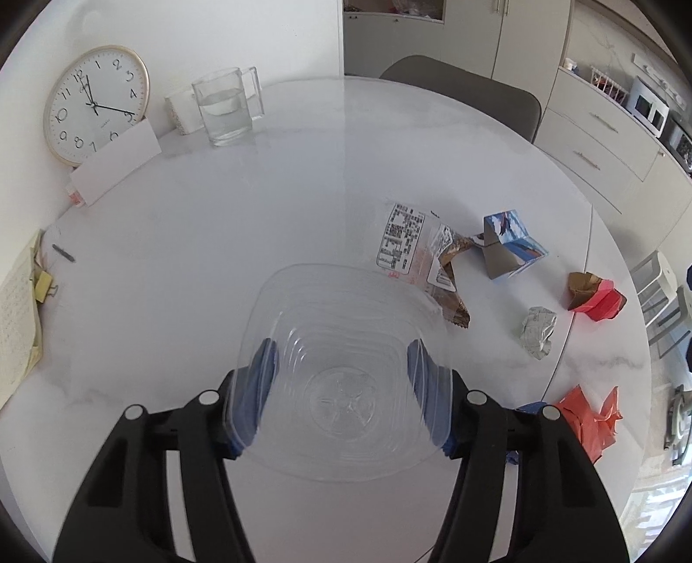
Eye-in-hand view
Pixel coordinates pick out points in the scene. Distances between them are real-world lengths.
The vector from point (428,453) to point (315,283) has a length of 16.3 cm.
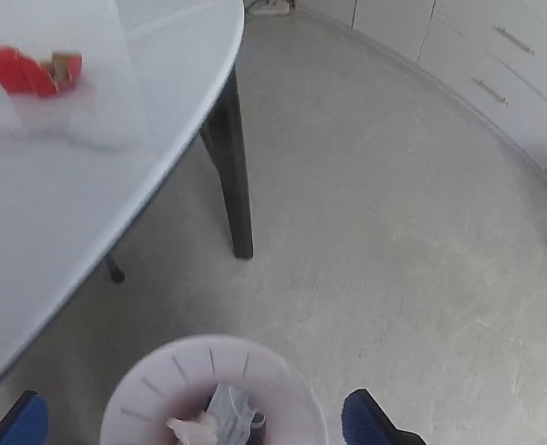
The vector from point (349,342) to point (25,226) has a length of 86.7 cm.
